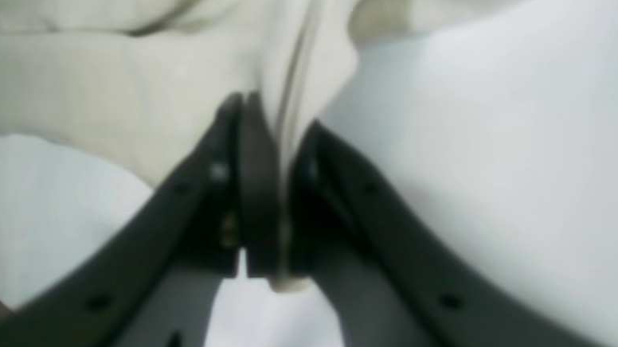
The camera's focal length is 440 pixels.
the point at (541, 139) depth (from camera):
11.5 cm
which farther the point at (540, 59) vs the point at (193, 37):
the point at (193, 37)
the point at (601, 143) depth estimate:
10.8 cm
